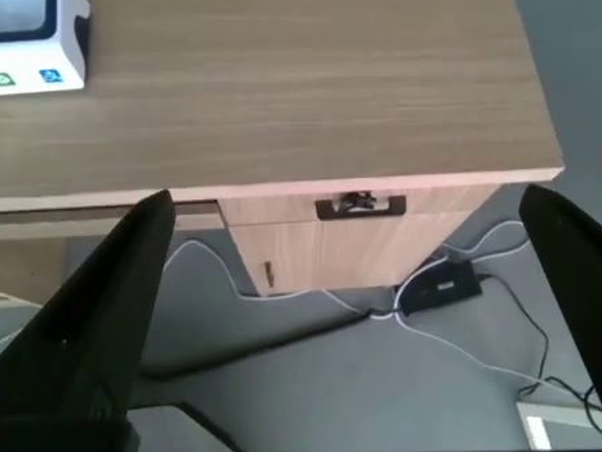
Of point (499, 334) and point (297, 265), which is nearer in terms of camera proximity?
point (297, 265)

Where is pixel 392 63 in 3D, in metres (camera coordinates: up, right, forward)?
(0.182, 0.103, 0.491)

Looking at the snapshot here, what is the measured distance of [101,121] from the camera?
16.89 inches

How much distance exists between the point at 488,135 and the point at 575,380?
0.949 metres

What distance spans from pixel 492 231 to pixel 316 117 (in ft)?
3.013

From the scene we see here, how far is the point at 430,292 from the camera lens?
1.127 metres

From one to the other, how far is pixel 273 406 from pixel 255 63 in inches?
33.31

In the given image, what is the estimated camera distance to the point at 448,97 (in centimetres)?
47.9

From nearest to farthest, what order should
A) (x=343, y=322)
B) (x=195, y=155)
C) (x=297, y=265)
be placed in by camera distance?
1. (x=195, y=155)
2. (x=297, y=265)
3. (x=343, y=322)

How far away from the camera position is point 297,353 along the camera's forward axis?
109.6cm

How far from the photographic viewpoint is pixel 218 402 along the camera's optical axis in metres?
1.060

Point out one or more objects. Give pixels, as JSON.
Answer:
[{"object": "floor cables", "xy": [473, 276]}]

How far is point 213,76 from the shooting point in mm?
460

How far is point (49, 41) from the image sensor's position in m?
0.388

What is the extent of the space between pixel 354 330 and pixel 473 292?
1.059 feet

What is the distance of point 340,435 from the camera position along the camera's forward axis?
105.0 centimetres

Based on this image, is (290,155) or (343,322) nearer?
(290,155)

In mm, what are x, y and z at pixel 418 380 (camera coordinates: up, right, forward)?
(-384, 292, 1090)
